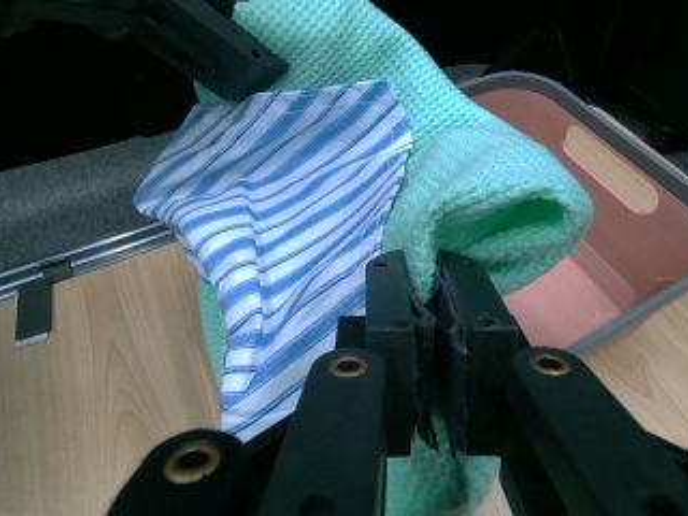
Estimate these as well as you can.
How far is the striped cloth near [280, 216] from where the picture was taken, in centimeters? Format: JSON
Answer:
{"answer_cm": 14.7}
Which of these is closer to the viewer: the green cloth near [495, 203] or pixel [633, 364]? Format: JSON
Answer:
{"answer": "green cloth near [495, 203]"}
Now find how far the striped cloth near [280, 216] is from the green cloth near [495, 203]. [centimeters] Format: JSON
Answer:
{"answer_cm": 7.3}
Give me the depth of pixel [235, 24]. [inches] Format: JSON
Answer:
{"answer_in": 5.5}
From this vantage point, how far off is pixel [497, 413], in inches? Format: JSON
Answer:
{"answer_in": 3.0}
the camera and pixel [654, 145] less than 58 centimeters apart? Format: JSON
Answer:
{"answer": false}
